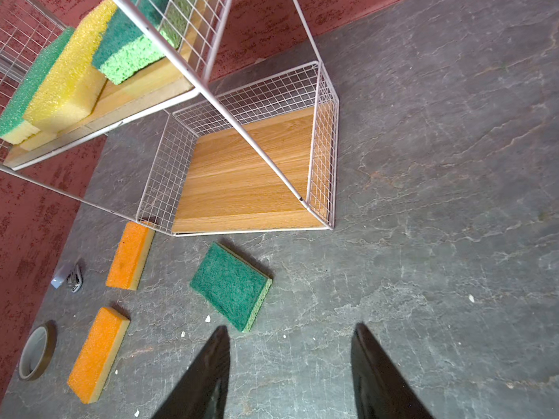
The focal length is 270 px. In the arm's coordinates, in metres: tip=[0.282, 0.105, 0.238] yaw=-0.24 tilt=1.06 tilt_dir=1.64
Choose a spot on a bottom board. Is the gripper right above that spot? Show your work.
Bottom board: pixel (236, 197)
Where the gripper would land: (392, 347)
Gap right in the picture: about -0.197 m
Gap up in the picture: about 0.199 m
Picture right, in the arm's axes = (cos(yaw), sin(yaw)) = (cos(-0.24), sin(-0.24)) = (0.971, -0.238)
Picture up, in the arm's axes = (-sin(yaw), cos(yaw)) = (0.238, 0.971)
Move = gap right * picture right + gap up * picture up = -0.197 * (0.971, -0.238) + 0.199 * (0.238, 0.971) = (-0.144, 0.240) m
Target = tip + move = (0.282, 0.105) + (-0.144, 0.240) = (0.138, 0.345) m
Length of the move = sqrt((-0.144)^2 + 0.240^2) = 0.280 m
Lined up (within 0.02 m)? 0.280 >= 0.02, so no
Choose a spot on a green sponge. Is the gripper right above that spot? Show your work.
Green sponge: pixel (234, 286)
Where the gripper would land: (392, 347)
Gap right in the picture: about -0.186 m
Gap up in the picture: about 0.069 m
Picture right, in the arm's axes = (cos(yaw), sin(yaw)) = (cos(-0.24), sin(-0.24)) = (0.971, -0.238)
Picture up, in the arm's axes = (-sin(yaw), cos(yaw)) = (0.238, 0.971)
Move = gap right * picture right + gap up * picture up = -0.186 * (0.971, -0.238) + 0.069 * (0.238, 0.971) = (-0.164, 0.111) m
Target = tip + move = (0.282, 0.105) + (-0.164, 0.111) = (0.118, 0.216) m
Length of the move = sqrt((-0.164)^2 + 0.111^2) = 0.198 m
Lined up (within 0.02 m)? 0.198 >= 0.02, so no
